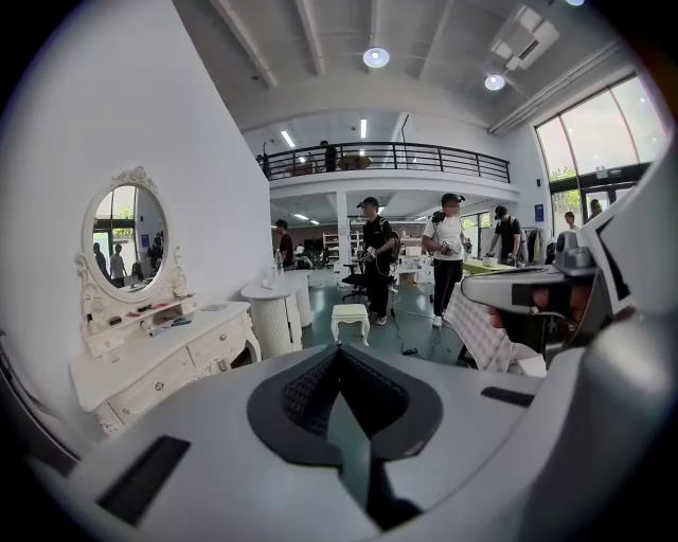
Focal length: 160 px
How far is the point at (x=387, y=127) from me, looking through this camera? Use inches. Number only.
159.6
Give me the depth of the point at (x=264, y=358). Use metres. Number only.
1.319
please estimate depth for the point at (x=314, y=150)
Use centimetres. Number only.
379.9
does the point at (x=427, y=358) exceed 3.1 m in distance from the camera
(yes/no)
No.
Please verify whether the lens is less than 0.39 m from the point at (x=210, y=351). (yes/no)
No.
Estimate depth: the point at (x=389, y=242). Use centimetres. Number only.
187.2
